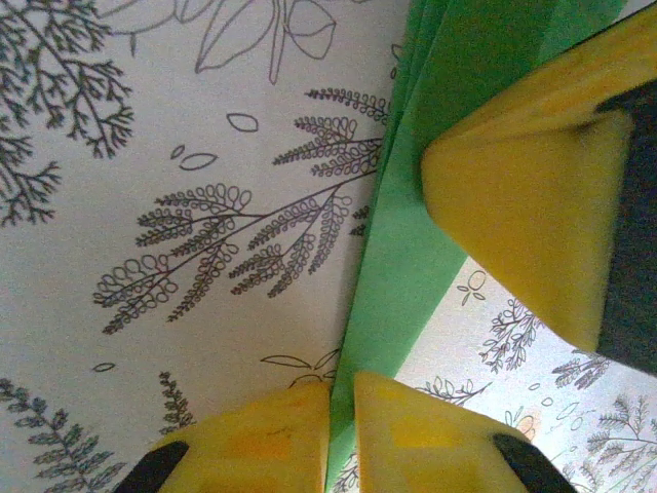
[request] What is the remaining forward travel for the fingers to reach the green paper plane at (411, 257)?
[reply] Looks like 1.1 centimeters.
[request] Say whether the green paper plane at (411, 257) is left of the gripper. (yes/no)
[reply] no
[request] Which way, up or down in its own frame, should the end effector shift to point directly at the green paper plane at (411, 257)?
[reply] Shift up.
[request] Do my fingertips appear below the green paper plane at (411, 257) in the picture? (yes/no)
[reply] Yes.
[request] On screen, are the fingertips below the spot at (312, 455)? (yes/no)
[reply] No.
